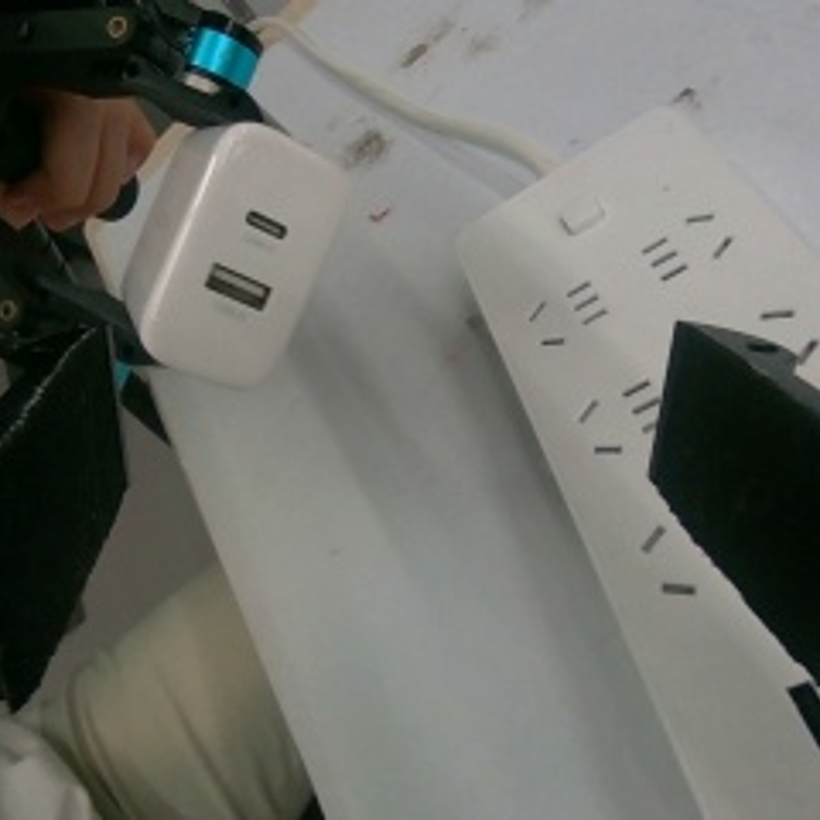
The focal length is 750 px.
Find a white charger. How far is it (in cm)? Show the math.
Position in the image: (244, 216)
Edges: (174, 365), (286, 135)
Size in pixels = sqrt((286 - 174)^2 + (365 - 135)^2) = 256 px
Physical size: about 5.2 cm
Depth = focal length * physical size / size in pixels = 750 * 5.2 / 256 = 15.2 cm
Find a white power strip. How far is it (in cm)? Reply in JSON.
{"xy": [640, 244], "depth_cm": 22.7}
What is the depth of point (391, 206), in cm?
35.3
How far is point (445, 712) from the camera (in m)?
0.22
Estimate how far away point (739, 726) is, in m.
0.15
